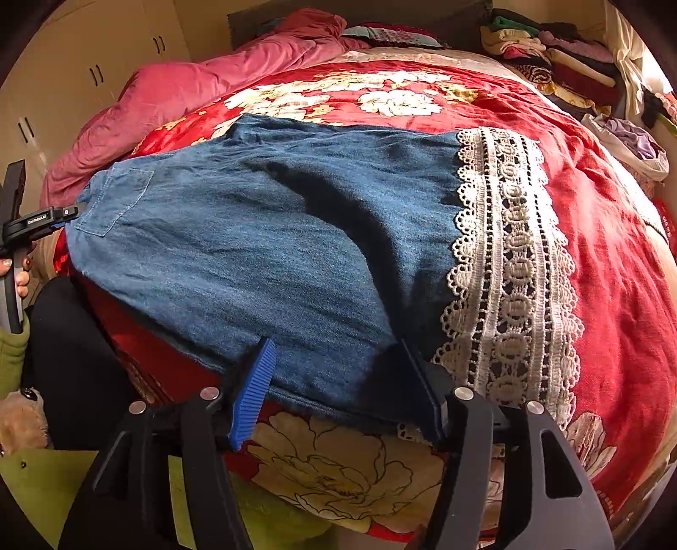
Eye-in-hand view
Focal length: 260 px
is the camera less than 7 centimeters away from the pants @ 254,237
Answer yes or no. -> no
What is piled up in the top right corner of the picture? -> A stack of folded clothes
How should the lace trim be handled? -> Gently, without snagging its holes
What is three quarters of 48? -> 36
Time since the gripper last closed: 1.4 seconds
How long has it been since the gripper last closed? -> It has been 1.4 seconds since the gripper last closed.
How far away does the point at 158,429 sit from the point where this was shot? Use a full sentence. -> The camera is separated from the point at 158,429 by 5.6 centimeters.
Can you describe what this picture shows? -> A blue denim garment with a white lace trim lies on a bed with a red floral cover, with black gripper jaws in the foreground and another gripper held at the left.
